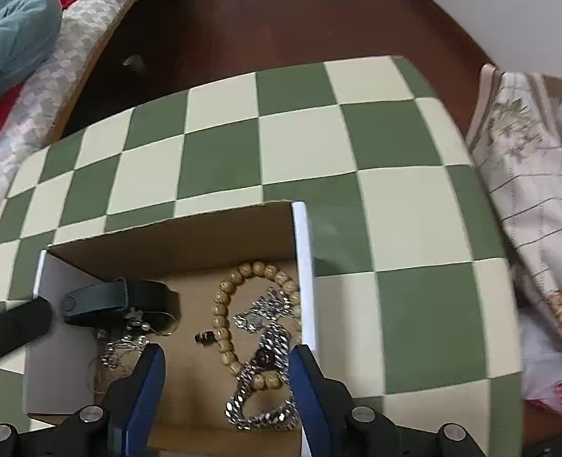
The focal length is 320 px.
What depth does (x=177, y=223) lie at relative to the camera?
17.4 centimetres

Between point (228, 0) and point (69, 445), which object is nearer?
point (69, 445)

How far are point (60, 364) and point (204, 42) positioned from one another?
1.447 m

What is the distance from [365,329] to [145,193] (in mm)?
223

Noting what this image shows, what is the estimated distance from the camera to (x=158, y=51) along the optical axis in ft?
4.297

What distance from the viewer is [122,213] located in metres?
0.277

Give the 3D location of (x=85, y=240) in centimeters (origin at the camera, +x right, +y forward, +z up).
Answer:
(-12.5, 18.0, -0.5)

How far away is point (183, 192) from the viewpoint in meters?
0.271

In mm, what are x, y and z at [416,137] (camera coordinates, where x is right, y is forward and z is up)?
(121, 255, 81)

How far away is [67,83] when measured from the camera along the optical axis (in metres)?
0.549

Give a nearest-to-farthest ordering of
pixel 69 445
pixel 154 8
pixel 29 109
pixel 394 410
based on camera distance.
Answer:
pixel 69 445, pixel 394 410, pixel 29 109, pixel 154 8

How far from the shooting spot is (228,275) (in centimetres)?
22.4

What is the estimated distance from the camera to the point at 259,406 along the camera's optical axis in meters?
0.182

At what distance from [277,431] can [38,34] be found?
2.524 ft

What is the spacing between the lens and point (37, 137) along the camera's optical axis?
0.461 metres

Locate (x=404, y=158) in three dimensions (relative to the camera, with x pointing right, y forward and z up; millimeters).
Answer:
(103, 248, 60)

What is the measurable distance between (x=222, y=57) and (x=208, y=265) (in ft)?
3.902

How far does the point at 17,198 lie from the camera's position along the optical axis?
33.8 centimetres

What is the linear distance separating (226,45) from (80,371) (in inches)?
52.93

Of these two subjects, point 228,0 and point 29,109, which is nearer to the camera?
point 29,109

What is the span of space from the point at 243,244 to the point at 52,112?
586 mm

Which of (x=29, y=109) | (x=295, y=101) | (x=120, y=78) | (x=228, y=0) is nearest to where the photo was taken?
(x=295, y=101)

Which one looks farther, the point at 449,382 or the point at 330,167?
the point at 330,167
